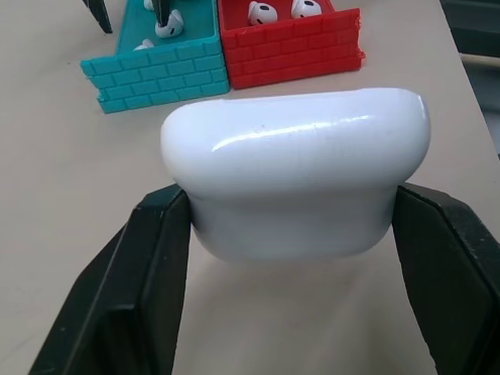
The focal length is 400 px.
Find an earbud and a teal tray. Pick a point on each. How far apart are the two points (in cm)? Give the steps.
Earbud: at (262, 12), depth: about 23.4 cm
Teal tray: at (181, 70), depth: about 19.8 cm
Gap across the image: about 6.0 cm
Depth gap = 23.4 - 19.8 = 3.6 cm
Distance = sqrt(gap across the image^2 + depth gap^2) = sqrt(6.0^2 + 3.6^2) = 7.0 cm
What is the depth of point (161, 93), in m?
0.207
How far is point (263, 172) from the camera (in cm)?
7.7
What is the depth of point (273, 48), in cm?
19.6
